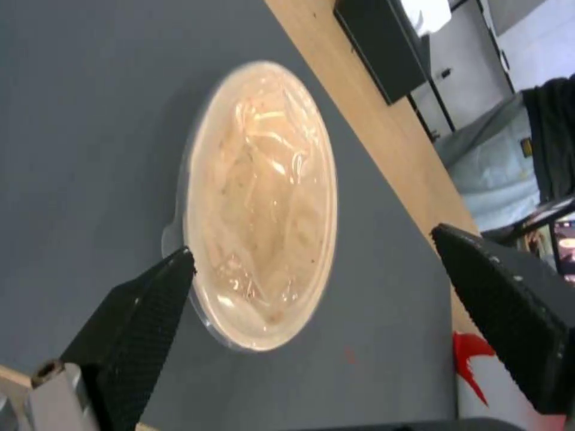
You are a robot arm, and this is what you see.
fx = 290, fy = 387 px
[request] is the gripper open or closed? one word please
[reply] open
[request] What is the distance between the camera and the point located at (260,203)? No need to be exact. Tell me briefly.
[reply] Its depth is about 0.29 meters.
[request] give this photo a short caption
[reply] robot gripper over a dark tabletop
[request] Depth difference? the point at (383,23) vs. the point at (28,348). No need to be exact. Tell me briefly.
[reply] 0.36 meters more distance.
[request] does the point at (82,28) sit closer to the lens than the point at (371,314) does
Answer yes or no.
[reply] yes
[request] Could you work out the distance between the point at (426,25) and the point located at (260,203)? No need to be exact. Tell me briefly.
[reply] Looks like 0.48 meters.
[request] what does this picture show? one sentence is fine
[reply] a view from a gripper with black fingers looking down at a round, clear-sided object with a pale beige inside on a dark grey surface, with a wooden edge and someone in jeans in the background.
